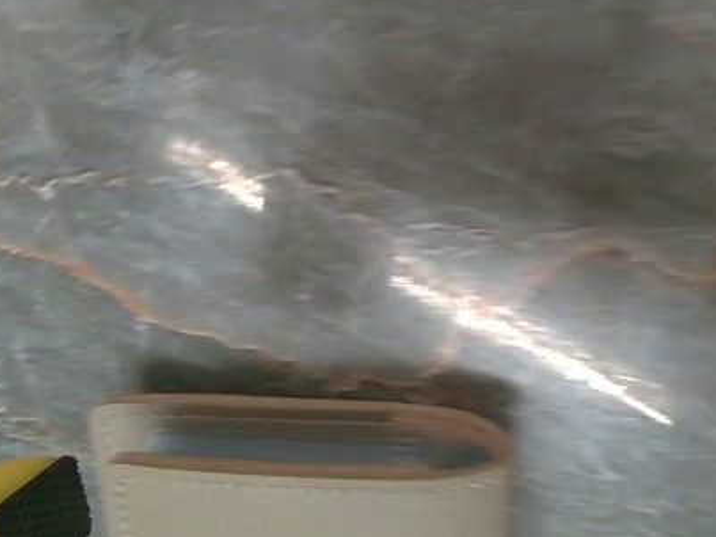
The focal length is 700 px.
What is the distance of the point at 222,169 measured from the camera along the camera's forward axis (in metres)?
0.126

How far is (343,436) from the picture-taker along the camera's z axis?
13.1 cm

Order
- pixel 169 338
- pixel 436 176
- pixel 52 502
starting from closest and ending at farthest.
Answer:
pixel 52 502 → pixel 436 176 → pixel 169 338

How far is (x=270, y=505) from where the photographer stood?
0.408ft

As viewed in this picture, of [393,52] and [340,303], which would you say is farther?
[340,303]

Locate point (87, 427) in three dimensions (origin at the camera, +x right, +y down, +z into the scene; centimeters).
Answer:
(-5.8, 3.4, 15.8)

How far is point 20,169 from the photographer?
137 mm

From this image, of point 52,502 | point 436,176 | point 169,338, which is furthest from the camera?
point 169,338

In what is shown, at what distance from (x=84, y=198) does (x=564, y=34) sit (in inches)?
3.64

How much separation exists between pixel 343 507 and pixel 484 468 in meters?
0.025

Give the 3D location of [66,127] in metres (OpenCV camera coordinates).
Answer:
(-0.053, -0.026, 0.131)

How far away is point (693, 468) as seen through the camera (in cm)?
12.4

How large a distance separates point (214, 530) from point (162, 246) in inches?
2.07

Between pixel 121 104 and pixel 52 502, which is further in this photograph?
pixel 121 104

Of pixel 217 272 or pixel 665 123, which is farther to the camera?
pixel 217 272

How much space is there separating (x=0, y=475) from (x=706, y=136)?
107 mm

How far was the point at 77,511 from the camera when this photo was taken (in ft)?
0.322

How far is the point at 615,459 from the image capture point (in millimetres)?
128

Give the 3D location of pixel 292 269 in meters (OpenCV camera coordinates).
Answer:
(-0.012, 0.000, 0.130)

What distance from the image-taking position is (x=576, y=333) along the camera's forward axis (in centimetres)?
12.0

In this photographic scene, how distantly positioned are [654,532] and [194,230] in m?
0.105

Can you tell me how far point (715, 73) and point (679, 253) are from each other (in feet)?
0.096

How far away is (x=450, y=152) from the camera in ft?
0.373
